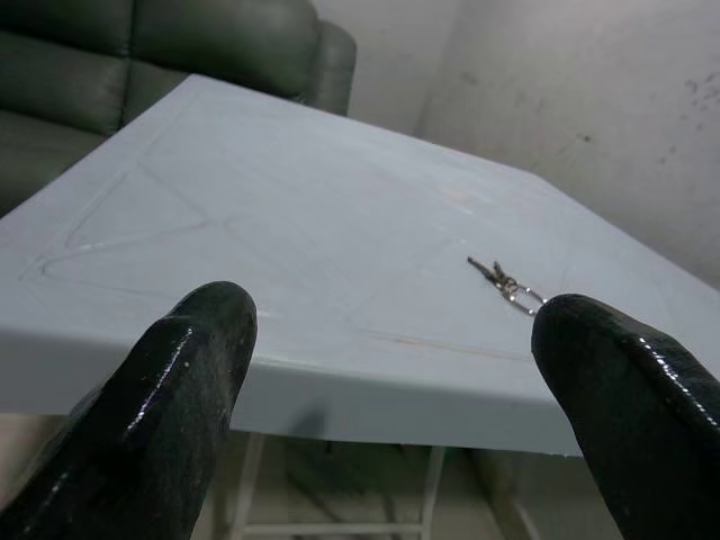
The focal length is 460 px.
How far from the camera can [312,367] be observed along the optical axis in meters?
0.199

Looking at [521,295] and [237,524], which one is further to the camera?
[237,524]

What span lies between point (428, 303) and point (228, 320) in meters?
0.225

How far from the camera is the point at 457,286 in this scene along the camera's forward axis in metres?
0.344

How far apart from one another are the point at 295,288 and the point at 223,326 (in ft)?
0.586

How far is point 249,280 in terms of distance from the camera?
252 millimetres

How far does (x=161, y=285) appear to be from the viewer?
0.724 ft

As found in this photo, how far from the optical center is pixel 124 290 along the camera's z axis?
0.207m

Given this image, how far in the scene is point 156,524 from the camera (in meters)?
0.062

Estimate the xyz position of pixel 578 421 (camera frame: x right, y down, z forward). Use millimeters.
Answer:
(40, 29, 85)

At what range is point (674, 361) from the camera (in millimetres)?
69

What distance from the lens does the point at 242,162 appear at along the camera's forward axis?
47.1 centimetres

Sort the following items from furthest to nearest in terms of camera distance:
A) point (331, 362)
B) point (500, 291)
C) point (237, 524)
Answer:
1. point (237, 524)
2. point (500, 291)
3. point (331, 362)

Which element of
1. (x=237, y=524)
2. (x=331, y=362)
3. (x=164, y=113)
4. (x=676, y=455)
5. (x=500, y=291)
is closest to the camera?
(x=676, y=455)

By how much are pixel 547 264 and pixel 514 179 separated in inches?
19.73

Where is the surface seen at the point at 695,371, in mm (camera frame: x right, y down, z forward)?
(49, 15, 67)

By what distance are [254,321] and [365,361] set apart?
0.396ft

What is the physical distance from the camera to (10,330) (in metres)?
0.158

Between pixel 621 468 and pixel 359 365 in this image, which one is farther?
pixel 359 365

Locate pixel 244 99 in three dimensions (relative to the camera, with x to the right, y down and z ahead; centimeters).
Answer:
(-19.5, -27.1, 72.8)

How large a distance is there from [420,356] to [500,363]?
5.0cm

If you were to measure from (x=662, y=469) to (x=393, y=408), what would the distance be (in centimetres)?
15.7
